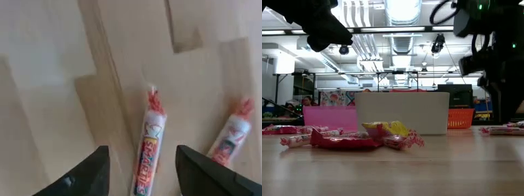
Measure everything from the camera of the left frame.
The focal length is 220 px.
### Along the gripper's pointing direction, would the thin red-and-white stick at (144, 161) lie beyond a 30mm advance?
no

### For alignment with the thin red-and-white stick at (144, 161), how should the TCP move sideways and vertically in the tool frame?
1mm to the left and 9mm down should do it.

